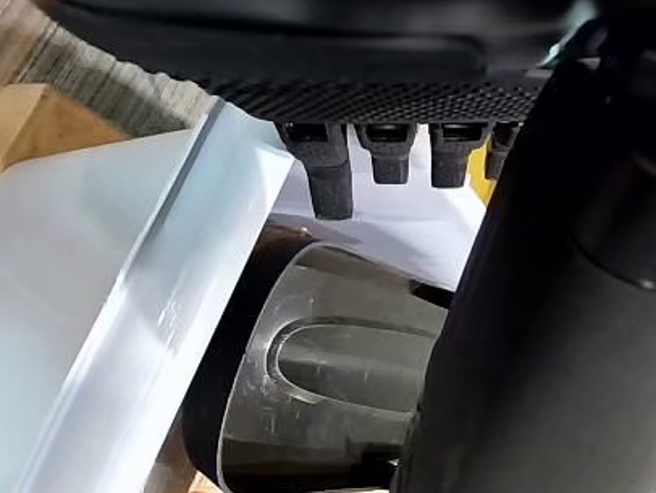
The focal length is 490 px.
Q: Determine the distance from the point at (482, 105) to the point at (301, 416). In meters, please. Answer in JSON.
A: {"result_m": 0.287}
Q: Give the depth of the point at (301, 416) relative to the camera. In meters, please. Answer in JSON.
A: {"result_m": 0.330}
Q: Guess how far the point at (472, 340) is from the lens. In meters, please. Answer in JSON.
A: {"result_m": 0.070}
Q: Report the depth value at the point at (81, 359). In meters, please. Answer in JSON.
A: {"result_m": 0.182}
